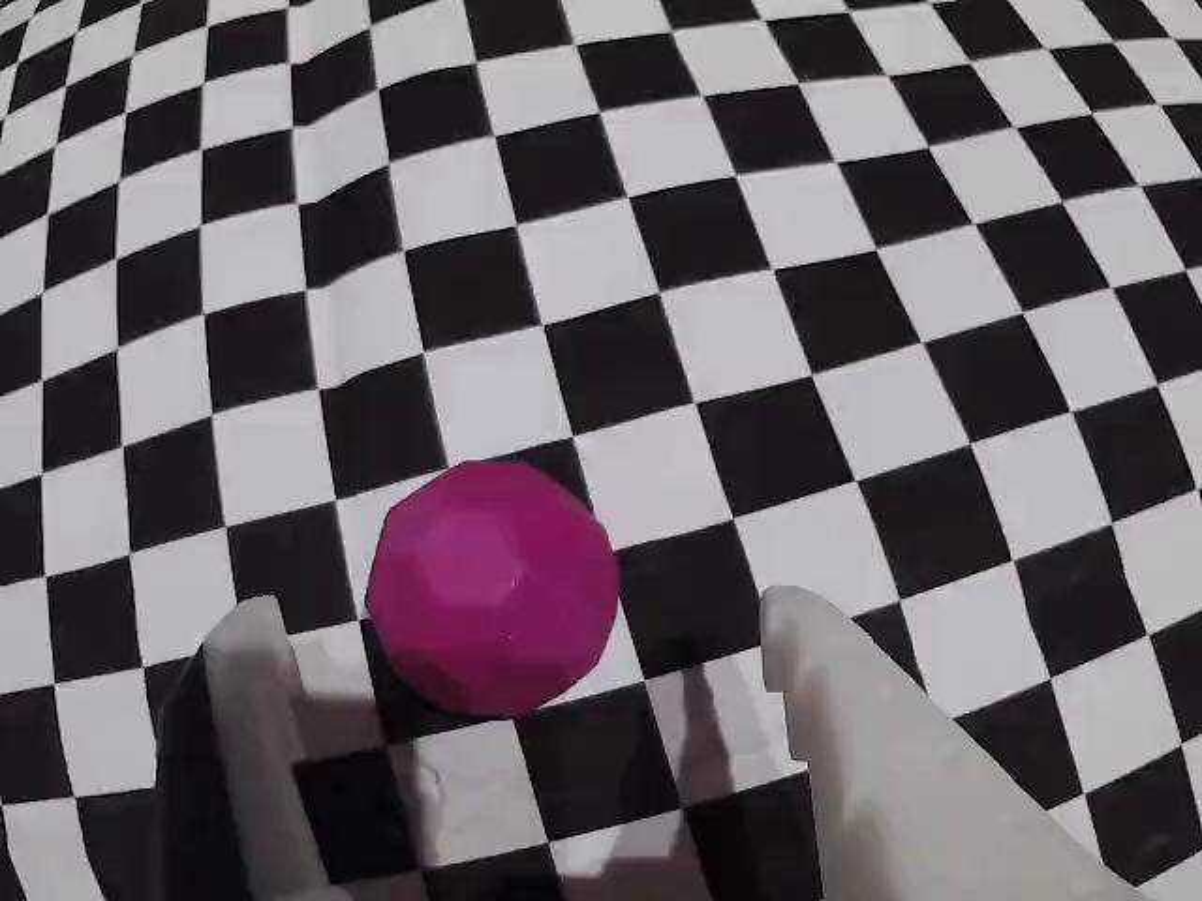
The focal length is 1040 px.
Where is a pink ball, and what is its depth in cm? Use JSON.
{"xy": [494, 573], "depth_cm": 12.2}
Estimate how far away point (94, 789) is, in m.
0.136
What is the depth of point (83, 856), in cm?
13.1
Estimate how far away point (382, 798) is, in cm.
14.0
